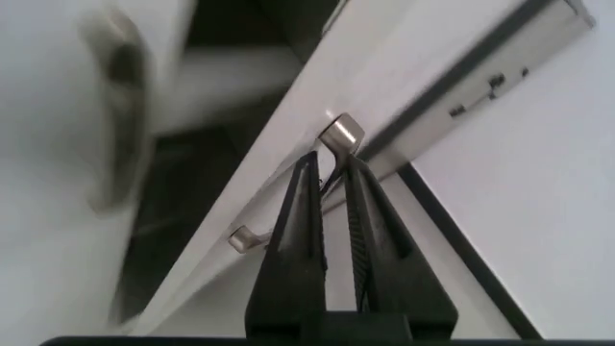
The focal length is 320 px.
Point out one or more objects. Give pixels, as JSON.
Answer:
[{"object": "handle bar", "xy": [335, 135]}]

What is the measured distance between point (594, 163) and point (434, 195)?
42.0 centimetres

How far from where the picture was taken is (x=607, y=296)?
2.605ft

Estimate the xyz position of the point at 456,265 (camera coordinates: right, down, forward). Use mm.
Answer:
(510, 302, 1038)

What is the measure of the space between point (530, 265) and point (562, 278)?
77mm

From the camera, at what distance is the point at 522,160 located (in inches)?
33.43

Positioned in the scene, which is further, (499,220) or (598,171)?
(499,220)

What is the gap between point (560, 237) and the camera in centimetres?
84.7

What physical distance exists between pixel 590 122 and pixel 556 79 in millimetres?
128

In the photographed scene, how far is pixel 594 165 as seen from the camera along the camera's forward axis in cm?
75.1

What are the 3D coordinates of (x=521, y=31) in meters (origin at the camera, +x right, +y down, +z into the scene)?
(0.239, -0.159, 0.340)

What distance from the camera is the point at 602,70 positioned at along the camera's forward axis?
2.252 ft

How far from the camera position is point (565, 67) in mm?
723

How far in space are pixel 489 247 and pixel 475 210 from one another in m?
0.13

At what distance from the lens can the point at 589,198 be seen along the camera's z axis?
0.78 metres

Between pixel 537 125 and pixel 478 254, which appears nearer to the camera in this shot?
pixel 537 125

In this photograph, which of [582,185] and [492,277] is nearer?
[582,185]

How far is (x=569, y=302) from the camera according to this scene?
852 mm
